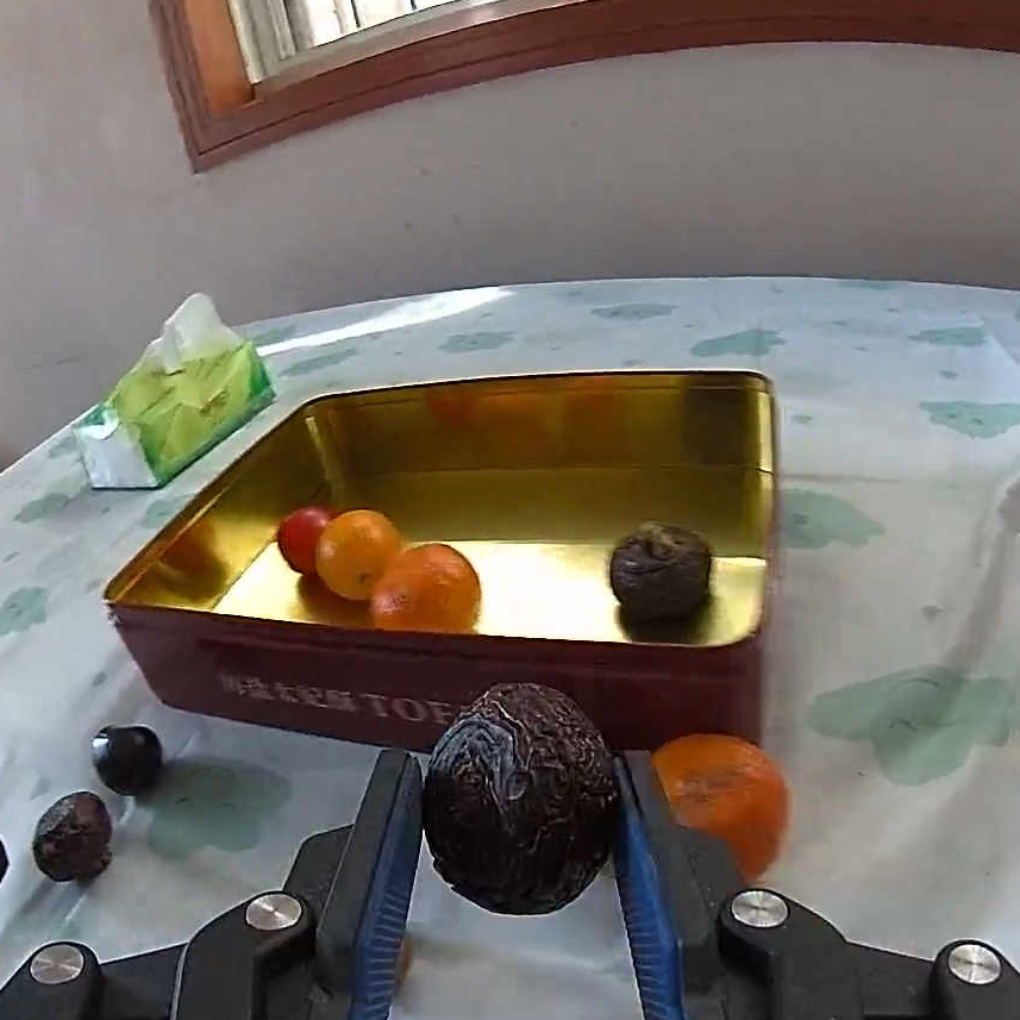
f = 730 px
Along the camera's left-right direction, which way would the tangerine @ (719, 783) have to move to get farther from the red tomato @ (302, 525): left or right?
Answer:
Right.
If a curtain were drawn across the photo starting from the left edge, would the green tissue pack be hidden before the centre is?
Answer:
Yes.
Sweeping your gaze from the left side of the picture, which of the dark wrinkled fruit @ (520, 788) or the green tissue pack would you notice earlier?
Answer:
The green tissue pack.
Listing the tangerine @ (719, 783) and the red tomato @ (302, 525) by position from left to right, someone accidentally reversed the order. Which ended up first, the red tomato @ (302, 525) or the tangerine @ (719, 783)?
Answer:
The tangerine.
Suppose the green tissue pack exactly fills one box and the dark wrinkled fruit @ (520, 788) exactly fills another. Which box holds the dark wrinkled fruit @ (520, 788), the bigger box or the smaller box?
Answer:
The smaller box.
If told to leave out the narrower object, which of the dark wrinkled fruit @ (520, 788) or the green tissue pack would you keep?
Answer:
The green tissue pack.
